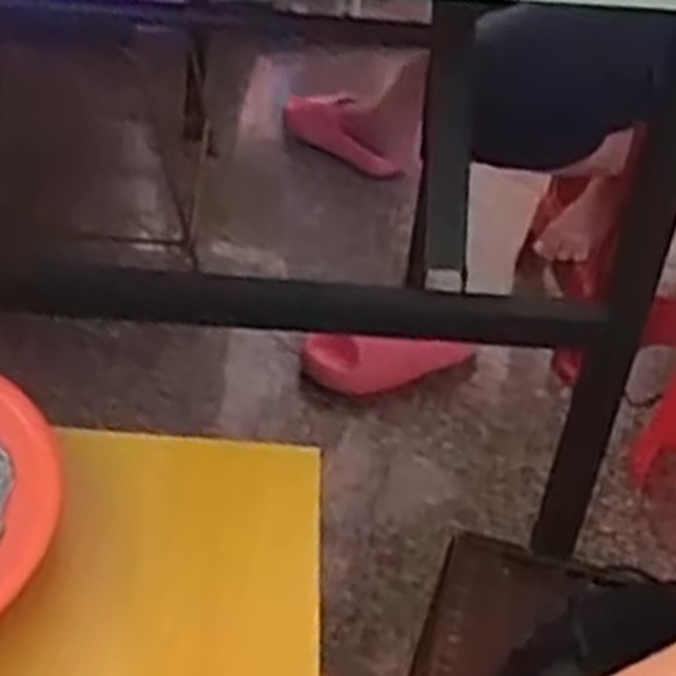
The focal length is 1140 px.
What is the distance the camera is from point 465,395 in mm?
1399

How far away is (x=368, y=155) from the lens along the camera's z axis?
171.7 cm

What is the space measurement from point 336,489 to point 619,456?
13.14 inches

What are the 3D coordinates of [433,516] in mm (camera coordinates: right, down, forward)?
(100, 188, 1227)

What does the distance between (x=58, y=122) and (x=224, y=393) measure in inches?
26.84

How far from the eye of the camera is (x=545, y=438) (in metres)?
1.37

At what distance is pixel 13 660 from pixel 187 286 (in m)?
0.35

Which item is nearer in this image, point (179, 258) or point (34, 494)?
point (34, 494)

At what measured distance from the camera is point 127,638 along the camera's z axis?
16.92 inches

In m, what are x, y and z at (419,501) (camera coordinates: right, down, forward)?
(0.087, 0.174, 1.246)

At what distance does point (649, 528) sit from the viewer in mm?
1257

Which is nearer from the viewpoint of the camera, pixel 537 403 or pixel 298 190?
pixel 537 403

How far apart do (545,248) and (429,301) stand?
770 mm

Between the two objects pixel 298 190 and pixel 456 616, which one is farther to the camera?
pixel 298 190

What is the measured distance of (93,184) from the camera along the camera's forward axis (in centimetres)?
192.1

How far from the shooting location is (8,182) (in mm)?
1941

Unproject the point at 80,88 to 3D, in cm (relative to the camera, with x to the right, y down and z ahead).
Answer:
(-39.8, -38.5, 173.4)

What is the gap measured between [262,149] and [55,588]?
1.41 metres

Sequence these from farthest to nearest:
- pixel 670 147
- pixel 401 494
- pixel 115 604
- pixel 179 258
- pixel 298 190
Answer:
pixel 298 190
pixel 179 258
pixel 670 147
pixel 401 494
pixel 115 604

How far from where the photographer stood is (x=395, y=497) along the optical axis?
1.24m

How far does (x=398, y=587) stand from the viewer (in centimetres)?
113.2

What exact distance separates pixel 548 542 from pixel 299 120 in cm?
115.4

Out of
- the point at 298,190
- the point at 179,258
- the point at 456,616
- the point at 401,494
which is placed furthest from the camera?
the point at 298,190
